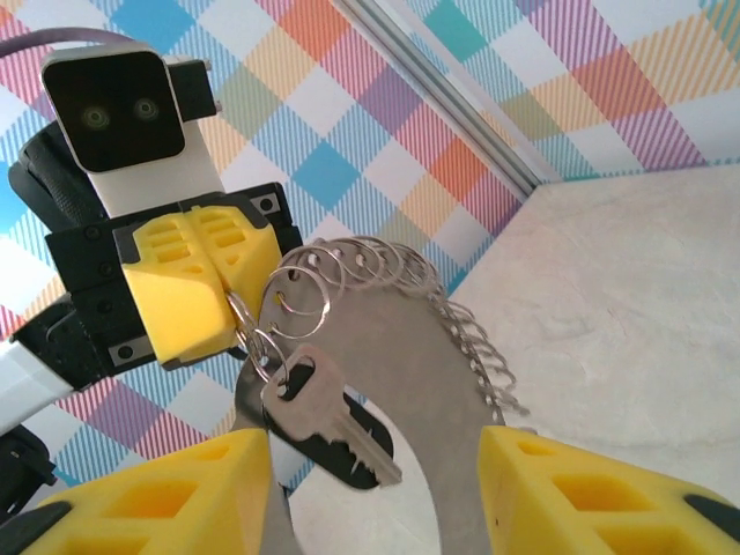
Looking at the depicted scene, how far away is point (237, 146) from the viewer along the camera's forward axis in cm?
73.7

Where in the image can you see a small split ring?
(295, 305)

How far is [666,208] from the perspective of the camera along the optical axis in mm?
522

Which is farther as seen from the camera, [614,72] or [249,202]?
[614,72]

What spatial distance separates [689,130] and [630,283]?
20.0 centimetres

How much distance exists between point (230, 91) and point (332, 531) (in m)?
0.673

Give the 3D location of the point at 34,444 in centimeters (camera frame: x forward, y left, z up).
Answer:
(43.3, 31.8, -15.9)

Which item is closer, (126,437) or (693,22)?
(693,22)

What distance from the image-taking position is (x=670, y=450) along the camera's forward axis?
34.5cm

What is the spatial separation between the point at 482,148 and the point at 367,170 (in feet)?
0.733

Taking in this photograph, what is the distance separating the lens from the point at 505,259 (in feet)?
2.401

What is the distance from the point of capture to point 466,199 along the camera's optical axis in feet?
2.791

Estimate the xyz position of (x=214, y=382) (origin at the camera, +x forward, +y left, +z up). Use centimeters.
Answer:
(77.4, 25.6, -17.6)

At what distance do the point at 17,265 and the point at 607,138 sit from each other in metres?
0.879

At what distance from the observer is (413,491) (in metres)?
0.537

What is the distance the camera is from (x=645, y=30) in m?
0.458

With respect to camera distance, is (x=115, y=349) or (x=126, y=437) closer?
(x=115, y=349)

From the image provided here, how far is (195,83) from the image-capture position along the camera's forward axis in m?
0.186
